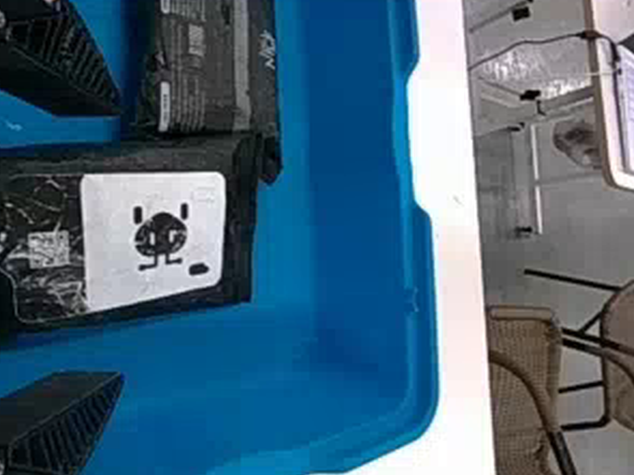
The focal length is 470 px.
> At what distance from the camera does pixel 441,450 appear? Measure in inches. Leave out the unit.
15.0
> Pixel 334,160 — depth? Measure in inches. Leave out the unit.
11.5
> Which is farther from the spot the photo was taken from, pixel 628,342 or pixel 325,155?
pixel 628,342
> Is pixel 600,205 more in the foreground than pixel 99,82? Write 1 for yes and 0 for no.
0
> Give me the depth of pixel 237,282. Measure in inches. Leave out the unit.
9.2
